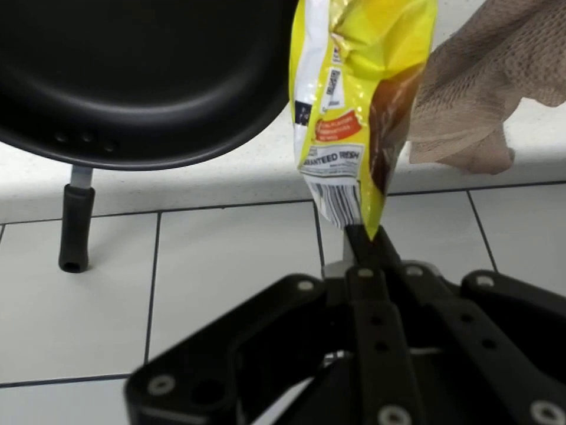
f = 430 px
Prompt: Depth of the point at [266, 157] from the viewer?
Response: Approximately 48.4 cm.

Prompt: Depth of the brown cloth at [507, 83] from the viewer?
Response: Approximately 32.4 cm.

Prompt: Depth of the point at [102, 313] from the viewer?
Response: Approximately 49.1 cm.

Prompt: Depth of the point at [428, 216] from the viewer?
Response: Approximately 54.4 cm.

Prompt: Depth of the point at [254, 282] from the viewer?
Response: Approximately 50.6 cm.

